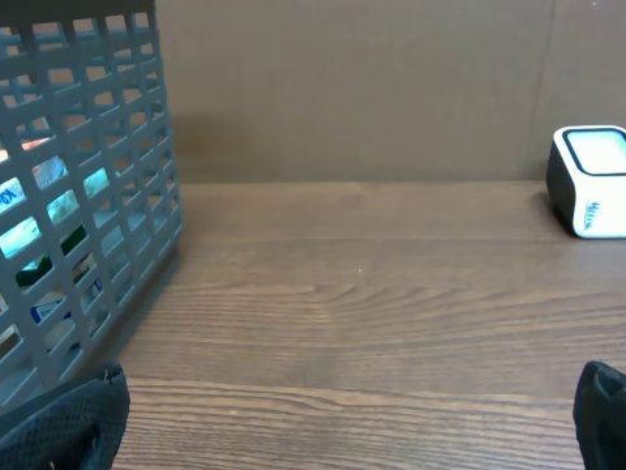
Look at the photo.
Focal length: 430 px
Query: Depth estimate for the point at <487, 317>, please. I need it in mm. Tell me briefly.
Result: From the viewpoint of this photo, the point at <487, 317> is 346 mm away.
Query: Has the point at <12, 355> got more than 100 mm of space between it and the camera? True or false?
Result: true
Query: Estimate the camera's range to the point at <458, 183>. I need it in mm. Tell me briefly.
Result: The camera sees the point at <458, 183> at a depth of 584 mm.
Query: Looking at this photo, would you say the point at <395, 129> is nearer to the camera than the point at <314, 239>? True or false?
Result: false
